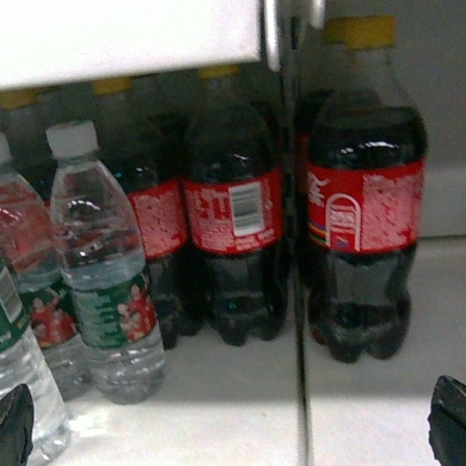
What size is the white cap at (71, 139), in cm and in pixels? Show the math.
Actual size ≈ 3.1 cm
Edges: (49, 145), (95, 133)
Size in pixels = √((95 - 49)² + (145 - 133)²) = 48 px
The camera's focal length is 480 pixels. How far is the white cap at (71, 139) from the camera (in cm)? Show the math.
Distance = focal length × actual size / size in pixels = 480 × 3.1 / 48 = 31.0 cm
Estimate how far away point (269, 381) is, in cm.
39.9
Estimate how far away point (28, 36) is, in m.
0.148
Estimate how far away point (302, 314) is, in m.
0.462
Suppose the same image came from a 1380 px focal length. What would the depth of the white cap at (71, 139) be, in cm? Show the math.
Distance = focal length × actual size / size in pixels = 1380 × 3.1 / 48 = 89.1 cm
